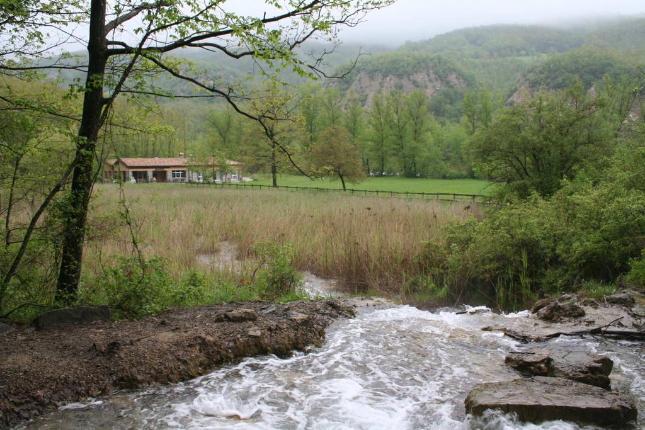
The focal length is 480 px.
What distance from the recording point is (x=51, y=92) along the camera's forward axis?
24.1ft

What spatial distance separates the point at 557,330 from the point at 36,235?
7.59 meters

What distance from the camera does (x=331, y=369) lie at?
5770 mm

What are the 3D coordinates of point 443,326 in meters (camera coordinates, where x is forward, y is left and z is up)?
(7.50, -1.87, -1.73)

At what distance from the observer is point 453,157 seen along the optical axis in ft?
244

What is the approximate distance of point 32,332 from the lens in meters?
5.98

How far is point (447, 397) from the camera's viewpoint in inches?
198

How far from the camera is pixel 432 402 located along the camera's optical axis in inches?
193

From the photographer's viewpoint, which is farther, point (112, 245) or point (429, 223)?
point (429, 223)

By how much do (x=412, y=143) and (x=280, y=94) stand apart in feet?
201

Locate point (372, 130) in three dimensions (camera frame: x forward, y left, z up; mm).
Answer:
(68438, -7080, 11933)

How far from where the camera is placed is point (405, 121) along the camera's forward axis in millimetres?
69000

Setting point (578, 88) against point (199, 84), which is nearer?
point (199, 84)

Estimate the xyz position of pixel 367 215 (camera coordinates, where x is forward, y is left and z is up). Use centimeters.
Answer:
(1722, -160, 0)

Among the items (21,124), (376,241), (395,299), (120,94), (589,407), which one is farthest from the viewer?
(376,241)

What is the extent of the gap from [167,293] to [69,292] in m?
1.47

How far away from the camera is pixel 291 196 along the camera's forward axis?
2995 centimetres

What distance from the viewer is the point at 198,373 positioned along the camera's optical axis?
550 cm

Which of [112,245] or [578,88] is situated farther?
[578,88]

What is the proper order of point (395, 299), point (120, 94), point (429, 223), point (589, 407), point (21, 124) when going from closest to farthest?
point (589, 407)
point (21, 124)
point (120, 94)
point (395, 299)
point (429, 223)

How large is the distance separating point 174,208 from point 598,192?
690 inches

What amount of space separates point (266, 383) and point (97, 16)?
537cm

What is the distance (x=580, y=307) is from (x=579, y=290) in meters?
1.84
